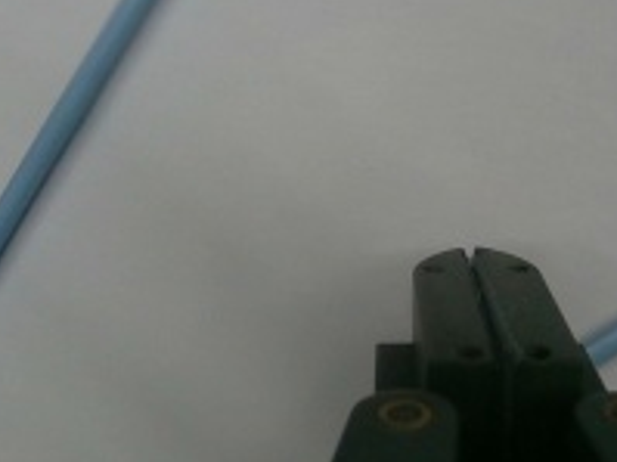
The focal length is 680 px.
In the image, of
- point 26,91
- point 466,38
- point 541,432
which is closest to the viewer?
point 541,432

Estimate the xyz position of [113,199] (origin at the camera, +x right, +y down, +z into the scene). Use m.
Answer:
(-0.042, -0.007, 0.157)

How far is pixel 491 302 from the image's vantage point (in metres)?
0.088

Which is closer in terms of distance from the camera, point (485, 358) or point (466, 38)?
point (485, 358)

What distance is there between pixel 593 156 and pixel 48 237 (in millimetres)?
120

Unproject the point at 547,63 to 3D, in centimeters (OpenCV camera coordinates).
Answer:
(5.0, -3.5, 13.6)

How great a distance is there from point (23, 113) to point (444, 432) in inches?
5.24

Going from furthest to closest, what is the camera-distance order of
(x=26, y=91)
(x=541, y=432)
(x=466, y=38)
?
(x=26, y=91) → (x=466, y=38) → (x=541, y=432)

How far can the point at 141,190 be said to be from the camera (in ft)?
0.511

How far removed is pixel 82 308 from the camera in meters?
0.157

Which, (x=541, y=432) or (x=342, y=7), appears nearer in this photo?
(x=541, y=432)

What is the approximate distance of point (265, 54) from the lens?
5.95 inches

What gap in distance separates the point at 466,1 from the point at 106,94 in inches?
3.20

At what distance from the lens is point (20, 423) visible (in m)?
0.158

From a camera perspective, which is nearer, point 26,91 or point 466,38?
point 466,38

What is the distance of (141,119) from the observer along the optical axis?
15.7 centimetres

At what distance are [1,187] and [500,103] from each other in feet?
0.369

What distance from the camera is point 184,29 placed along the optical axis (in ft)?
0.512

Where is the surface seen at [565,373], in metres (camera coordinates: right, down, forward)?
(0.029, 0.016, 0.072)

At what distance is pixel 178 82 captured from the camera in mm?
156

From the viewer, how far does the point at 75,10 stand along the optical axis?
0.162 m

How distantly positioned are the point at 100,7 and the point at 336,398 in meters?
0.101

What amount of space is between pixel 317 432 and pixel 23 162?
8.9 centimetres
